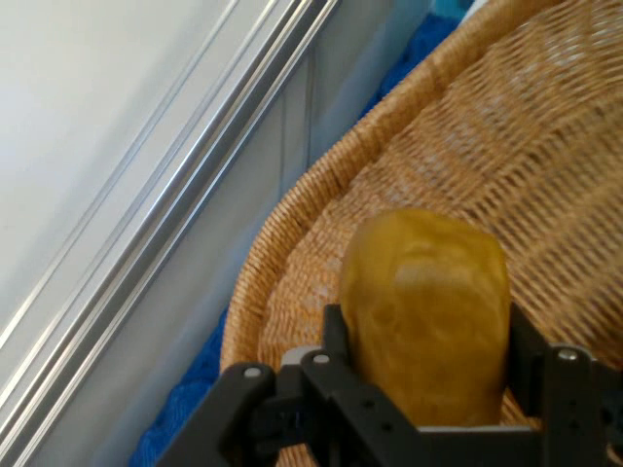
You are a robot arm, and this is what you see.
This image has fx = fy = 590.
What is the range offset of the spot at (577, 207) behind the spot at (452, 239)?
Answer:
around 14.6cm
Of the spot at (166, 315) and the yellow-orange vegetable at (425, 315), which sits deeper in the scene?
Answer:
the spot at (166, 315)
How far is the spot at (64, 30) from me, looking through this camera?
Answer:
around 42.0cm
The spot at (170, 239) — depth?
Answer:
around 46.9cm
Next, the distance between the spot at (166, 315) and the yellow-orange vegetable at (425, 315).
Answer:
around 49.2cm
Can you estimate how far the spot at (451, 337) is from the spot at (72, 227)?
Answer:
around 37.1cm
Tell me the distance from the camera to the spot at (72, 227).
Answer:
around 45.0cm
In this picture, how far from the camera is the spot at (451, 337)?
Answer:
around 15.1cm
